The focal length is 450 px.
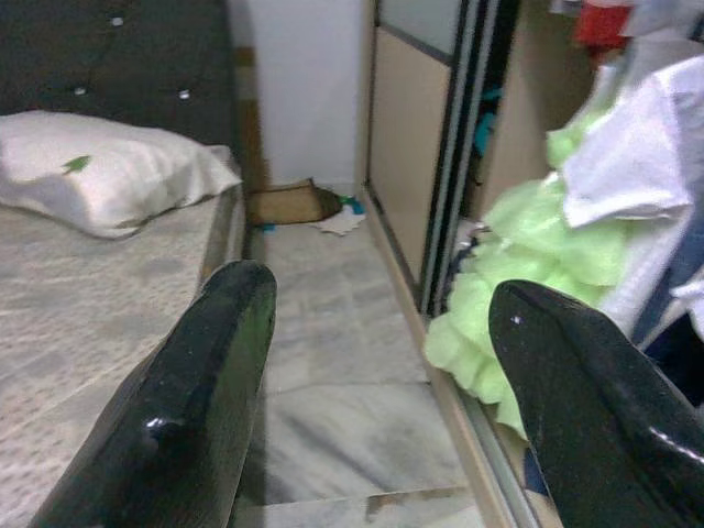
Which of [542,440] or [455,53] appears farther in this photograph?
[455,53]

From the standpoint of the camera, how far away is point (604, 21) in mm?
549

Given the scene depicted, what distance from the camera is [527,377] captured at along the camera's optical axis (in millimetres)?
88

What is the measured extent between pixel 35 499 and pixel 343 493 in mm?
549

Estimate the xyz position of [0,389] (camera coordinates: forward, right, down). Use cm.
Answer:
(54.9, -43.7, 15.4)

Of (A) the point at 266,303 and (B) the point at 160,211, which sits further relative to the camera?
(B) the point at 160,211

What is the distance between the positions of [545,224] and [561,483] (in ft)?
1.998

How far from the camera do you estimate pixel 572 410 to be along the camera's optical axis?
0.071 meters

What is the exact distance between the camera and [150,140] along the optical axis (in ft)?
3.034

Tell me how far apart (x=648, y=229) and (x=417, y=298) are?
2.114 feet

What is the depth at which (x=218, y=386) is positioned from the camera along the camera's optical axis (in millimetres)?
63

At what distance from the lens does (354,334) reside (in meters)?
1.207

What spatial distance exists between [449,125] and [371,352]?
58.4 cm

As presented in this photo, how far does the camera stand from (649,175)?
525mm

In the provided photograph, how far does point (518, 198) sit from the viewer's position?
0.719 metres

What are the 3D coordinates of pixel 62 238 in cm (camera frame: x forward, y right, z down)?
(85.4, -56.4, -5.0)

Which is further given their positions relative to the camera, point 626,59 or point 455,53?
point 455,53
